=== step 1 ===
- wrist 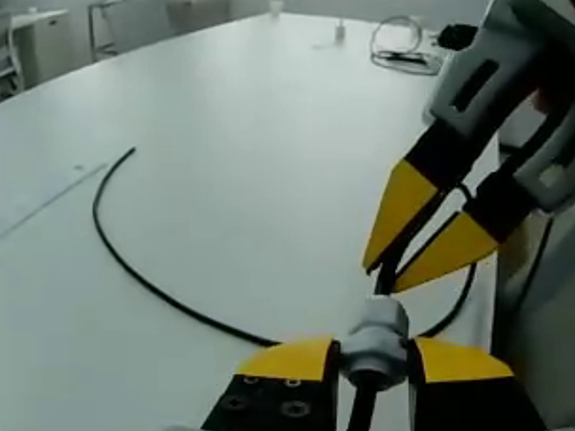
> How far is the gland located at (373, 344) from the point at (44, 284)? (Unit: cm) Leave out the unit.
41.6
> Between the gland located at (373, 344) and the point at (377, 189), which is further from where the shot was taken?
point at (377, 189)
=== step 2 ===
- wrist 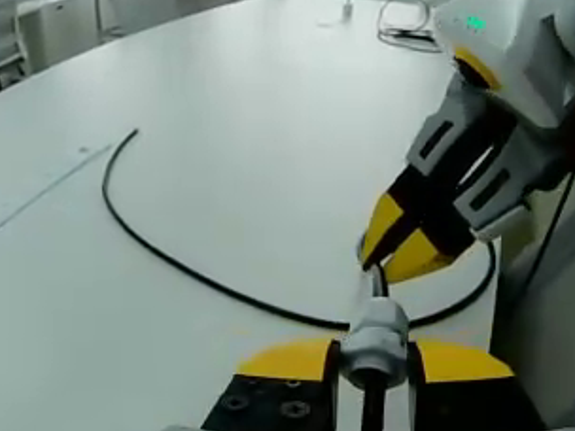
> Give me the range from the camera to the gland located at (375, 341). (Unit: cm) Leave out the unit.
11.2
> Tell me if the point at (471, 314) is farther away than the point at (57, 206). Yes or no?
no
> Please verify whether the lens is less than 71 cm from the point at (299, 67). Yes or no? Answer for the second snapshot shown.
no
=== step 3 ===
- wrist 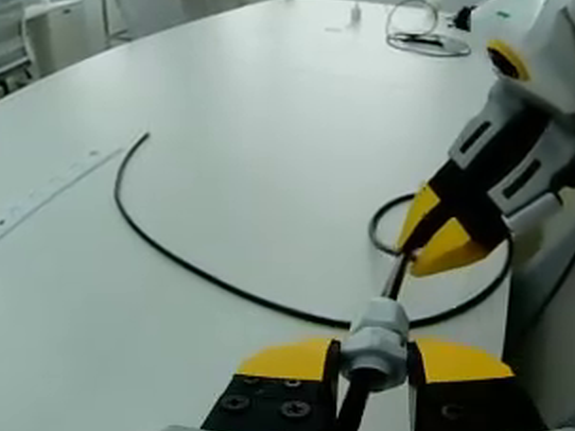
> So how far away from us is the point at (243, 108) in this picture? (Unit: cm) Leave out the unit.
72.4
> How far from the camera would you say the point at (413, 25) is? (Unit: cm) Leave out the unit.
133.0
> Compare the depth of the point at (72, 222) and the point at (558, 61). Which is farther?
point at (72, 222)
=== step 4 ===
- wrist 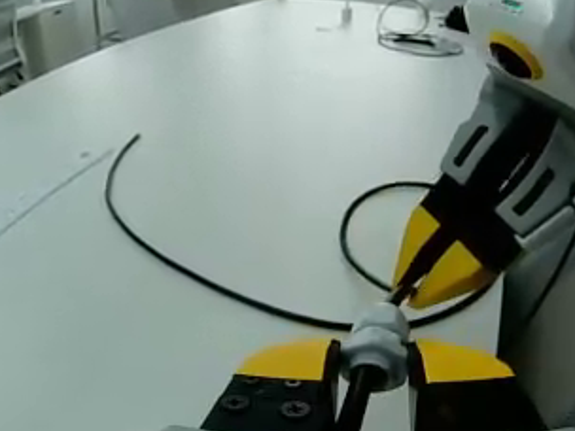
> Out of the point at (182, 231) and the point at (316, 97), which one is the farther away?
point at (316, 97)
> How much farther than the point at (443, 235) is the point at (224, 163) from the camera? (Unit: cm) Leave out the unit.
36.2
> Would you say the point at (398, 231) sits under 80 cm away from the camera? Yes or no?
yes
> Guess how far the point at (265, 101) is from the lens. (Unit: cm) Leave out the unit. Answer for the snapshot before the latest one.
75.5
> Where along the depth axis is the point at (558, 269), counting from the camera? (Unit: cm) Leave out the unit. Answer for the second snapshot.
30.0
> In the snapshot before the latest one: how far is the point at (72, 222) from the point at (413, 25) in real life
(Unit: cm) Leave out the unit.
134.8
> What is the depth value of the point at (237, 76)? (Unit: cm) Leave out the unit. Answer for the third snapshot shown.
87.9
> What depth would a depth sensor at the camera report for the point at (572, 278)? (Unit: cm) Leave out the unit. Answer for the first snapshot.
28.7
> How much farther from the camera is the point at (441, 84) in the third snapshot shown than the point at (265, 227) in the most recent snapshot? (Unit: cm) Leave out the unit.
36.5
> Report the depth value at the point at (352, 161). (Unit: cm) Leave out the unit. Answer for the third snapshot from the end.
55.3
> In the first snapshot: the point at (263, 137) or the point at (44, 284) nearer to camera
point at (44, 284)
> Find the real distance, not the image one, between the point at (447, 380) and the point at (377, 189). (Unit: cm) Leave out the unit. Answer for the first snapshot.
47.5
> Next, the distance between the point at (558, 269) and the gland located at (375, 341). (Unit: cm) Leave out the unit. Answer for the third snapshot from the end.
28.7
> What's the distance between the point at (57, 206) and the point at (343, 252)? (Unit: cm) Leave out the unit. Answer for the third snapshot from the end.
38.5
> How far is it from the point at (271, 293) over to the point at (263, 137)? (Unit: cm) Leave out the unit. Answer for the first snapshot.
36.5
